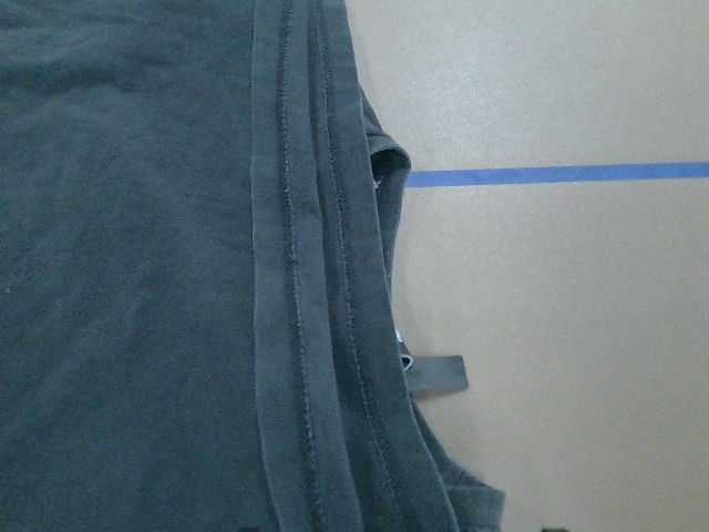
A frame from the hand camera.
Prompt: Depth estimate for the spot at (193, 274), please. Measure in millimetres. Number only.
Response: 247

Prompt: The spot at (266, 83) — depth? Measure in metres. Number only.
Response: 0.279

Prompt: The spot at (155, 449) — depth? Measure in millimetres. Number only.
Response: 222

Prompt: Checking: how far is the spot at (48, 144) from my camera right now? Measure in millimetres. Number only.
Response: 272

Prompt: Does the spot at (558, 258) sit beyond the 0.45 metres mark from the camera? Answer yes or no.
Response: no

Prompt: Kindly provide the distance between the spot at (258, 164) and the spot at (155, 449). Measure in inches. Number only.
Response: 5.6

